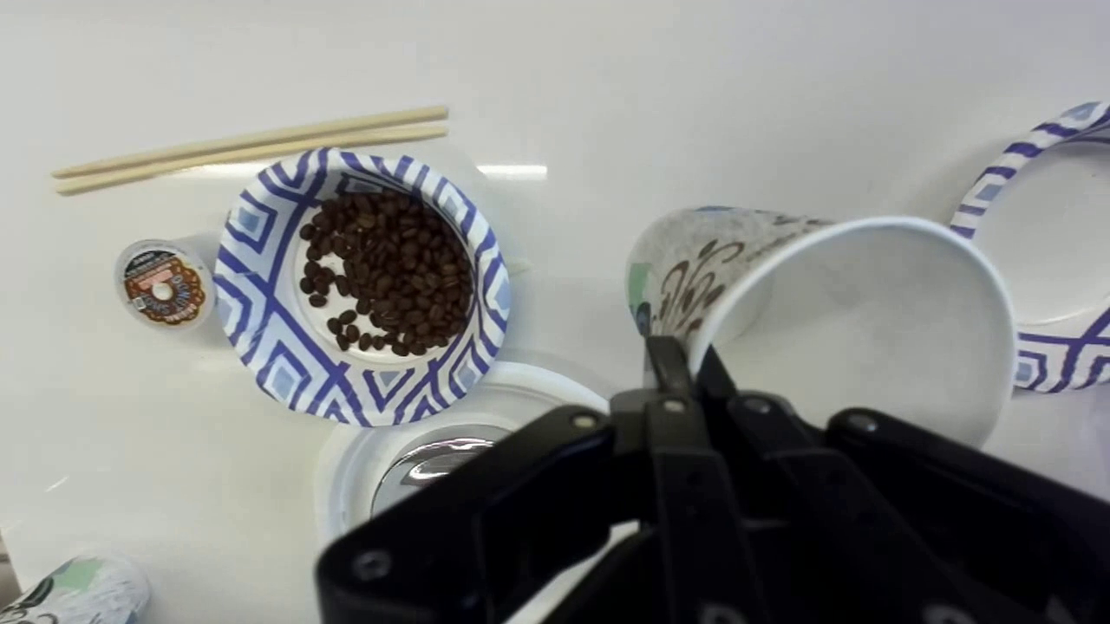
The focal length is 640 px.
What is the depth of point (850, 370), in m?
0.207
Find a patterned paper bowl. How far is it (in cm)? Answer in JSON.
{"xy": [371, 388], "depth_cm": 35.6}
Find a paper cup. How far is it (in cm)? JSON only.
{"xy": [850, 313], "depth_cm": 21.4}
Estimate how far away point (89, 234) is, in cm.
35.9
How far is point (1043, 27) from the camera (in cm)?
31.1
